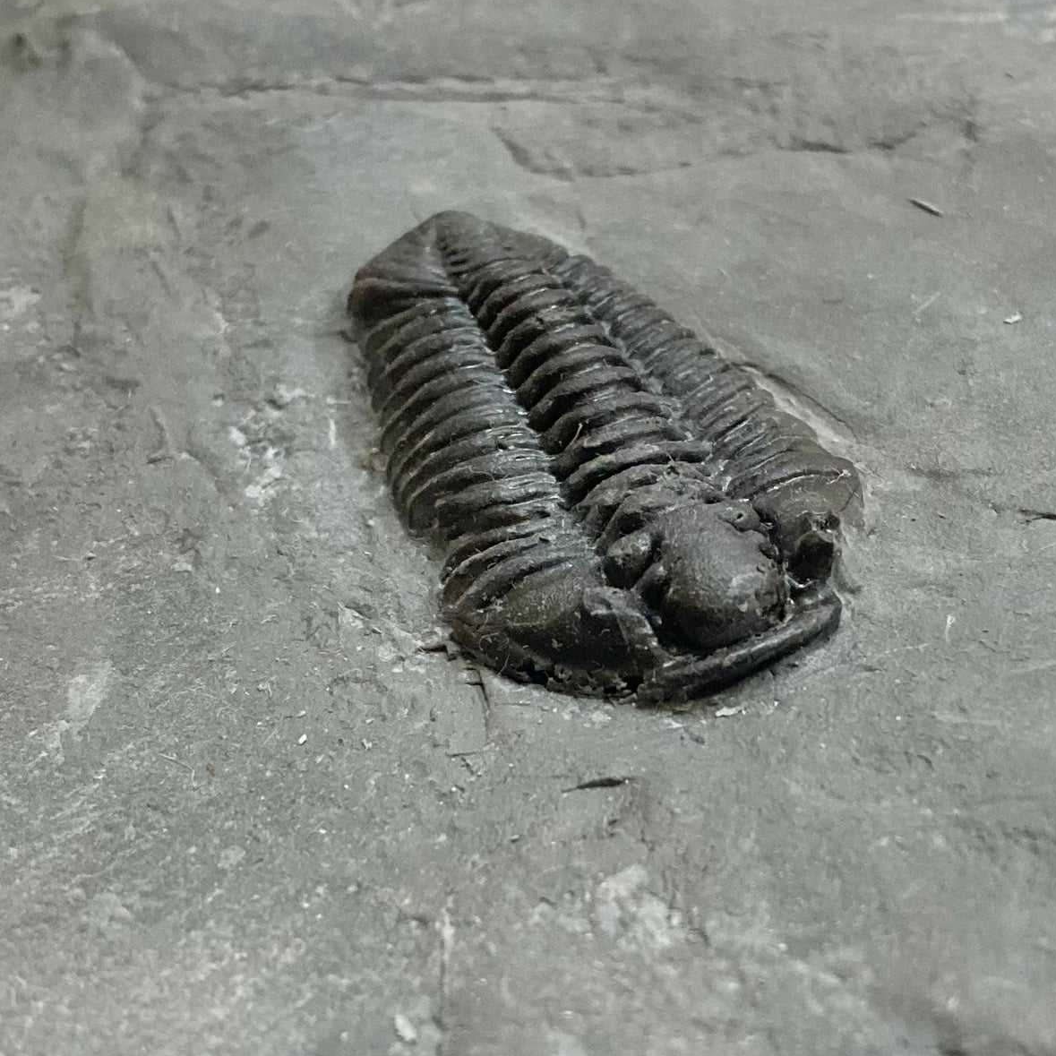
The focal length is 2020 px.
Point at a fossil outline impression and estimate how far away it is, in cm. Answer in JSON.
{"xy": [589, 469], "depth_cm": 10.8}
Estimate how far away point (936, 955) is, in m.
0.09
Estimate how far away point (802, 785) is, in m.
0.10
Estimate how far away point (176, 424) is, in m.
0.12
